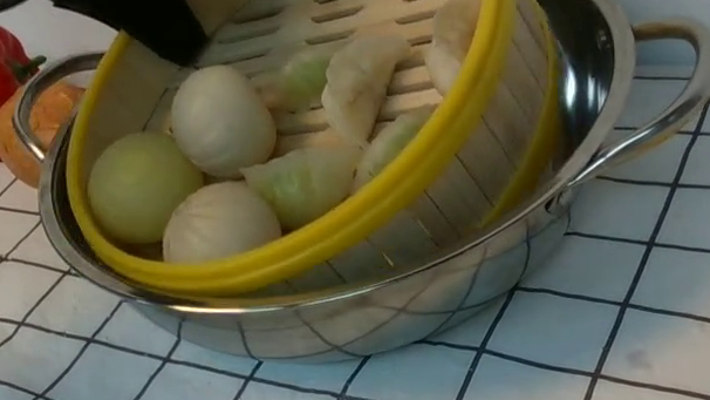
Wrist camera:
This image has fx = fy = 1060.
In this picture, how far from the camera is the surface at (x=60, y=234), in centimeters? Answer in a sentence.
Relative to the camera, the surface at (x=60, y=234) sits at a depth of 47.6cm.

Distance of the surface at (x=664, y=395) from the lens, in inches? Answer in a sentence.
The surface at (x=664, y=395) lies at roughly 16.0in from the camera.

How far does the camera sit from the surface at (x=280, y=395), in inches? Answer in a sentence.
The camera sees the surface at (x=280, y=395) at a depth of 18.0in.

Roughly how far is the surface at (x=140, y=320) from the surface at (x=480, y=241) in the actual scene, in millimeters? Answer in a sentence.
The straight-line distance between the surface at (x=140, y=320) and the surface at (x=480, y=241) is 202mm.

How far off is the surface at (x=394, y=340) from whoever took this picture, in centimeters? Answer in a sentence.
The surface at (x=394, y=340) sits 44.5cm from the camera.

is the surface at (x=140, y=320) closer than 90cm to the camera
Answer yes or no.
yes

